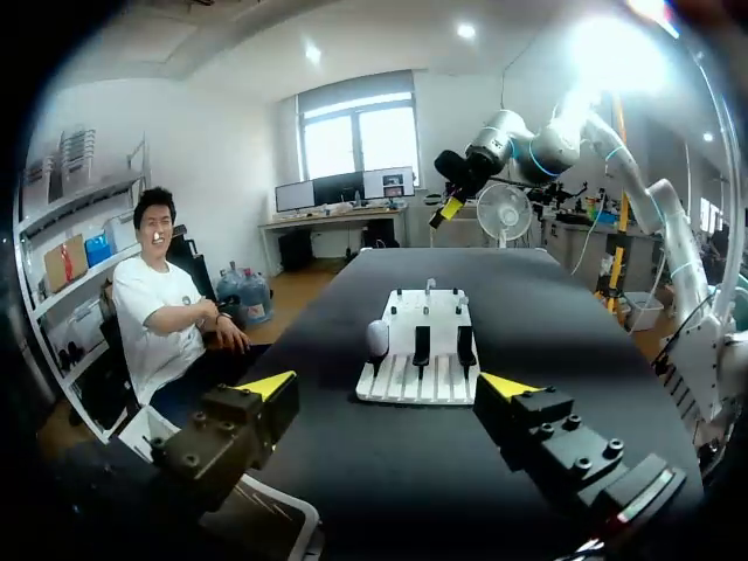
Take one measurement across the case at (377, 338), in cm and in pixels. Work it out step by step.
True span ~ 4.8 cm
Edge pixels: (377, 320), (377, 357)
Span in pixels = 357 - 320 = 37 px
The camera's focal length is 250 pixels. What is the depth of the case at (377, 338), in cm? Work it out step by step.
Depth = focal length * true span / span in pixels = 250 * 4.8 / 37 = 32.4 cm
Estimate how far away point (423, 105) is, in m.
2.370
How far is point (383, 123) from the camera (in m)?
2.621
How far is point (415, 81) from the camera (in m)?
2.228
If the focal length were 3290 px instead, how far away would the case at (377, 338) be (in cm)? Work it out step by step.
Depth = focal length * true span / span in pixels = 3290 * 4.8 / 37 = 426.8 cm
